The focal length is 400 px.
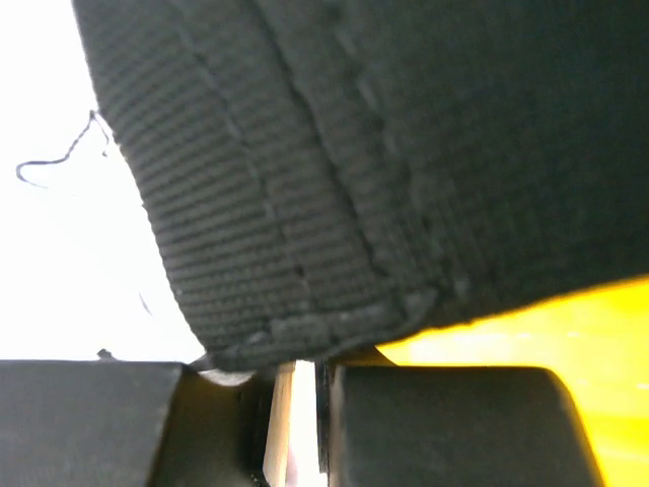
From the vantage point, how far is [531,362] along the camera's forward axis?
21.6cm

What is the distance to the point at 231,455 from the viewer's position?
0.06 metres

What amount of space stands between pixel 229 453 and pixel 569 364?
199mm

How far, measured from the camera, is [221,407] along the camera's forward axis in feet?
0.16

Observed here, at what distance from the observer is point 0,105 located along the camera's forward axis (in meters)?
0.50

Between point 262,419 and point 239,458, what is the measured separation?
0.038 ft

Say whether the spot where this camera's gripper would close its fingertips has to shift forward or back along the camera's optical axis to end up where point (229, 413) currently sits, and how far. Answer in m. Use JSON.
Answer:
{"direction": "back", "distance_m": 0.099}

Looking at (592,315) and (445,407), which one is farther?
(592,315)

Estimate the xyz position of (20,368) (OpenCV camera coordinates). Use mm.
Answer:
(-26, 10, 34)

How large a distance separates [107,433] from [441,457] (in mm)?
26

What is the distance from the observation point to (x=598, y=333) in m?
0.19

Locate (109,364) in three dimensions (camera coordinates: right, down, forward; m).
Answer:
(-0.019, 0.010, 0.034)

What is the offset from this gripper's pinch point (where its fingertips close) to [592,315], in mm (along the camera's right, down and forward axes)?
(137, 15, 42)

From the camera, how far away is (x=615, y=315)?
0.602 ft

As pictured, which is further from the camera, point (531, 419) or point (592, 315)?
point (592, 315)

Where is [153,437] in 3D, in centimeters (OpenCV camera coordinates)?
(-1.6, 1.7, 3.6)

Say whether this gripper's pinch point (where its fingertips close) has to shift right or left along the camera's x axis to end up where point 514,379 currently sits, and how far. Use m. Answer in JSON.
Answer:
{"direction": "right", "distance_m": 0.023}

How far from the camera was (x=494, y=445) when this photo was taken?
3.0 cm

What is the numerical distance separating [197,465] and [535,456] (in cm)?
3.9

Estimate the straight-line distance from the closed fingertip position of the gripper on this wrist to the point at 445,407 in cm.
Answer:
11.8

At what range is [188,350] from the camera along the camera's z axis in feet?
1.50

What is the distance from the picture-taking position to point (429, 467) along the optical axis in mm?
30

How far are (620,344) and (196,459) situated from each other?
0.670 feet

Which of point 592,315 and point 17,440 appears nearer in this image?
point 17,440
